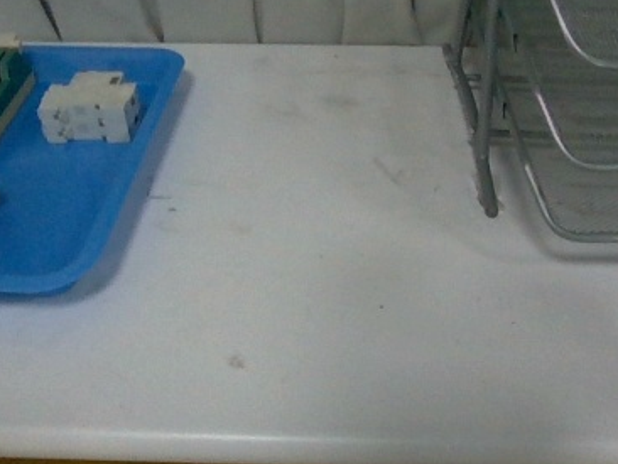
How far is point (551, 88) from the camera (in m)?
0.417
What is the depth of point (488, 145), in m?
0.542
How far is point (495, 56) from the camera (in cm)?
51.4
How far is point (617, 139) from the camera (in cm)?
41.7
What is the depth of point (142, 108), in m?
0.589
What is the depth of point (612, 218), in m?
0.439
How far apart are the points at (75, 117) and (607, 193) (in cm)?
43.0
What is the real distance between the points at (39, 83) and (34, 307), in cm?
28.0
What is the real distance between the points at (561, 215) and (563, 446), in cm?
14.3
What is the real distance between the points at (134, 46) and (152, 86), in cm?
15.4
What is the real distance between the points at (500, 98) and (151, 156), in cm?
27.8
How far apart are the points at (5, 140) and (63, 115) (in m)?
0.059
